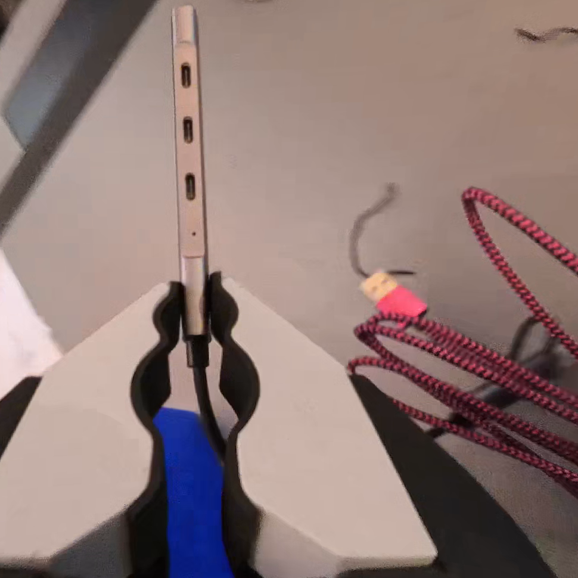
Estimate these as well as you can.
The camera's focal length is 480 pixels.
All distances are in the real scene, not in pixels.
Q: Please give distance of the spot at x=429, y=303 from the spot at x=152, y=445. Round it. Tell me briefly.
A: Close to 0.21 m.
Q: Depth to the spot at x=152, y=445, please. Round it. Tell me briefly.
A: It's about 0.07 m away.
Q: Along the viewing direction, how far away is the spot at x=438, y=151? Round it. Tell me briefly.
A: 0.27 m.
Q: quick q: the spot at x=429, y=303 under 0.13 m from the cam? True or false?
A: false
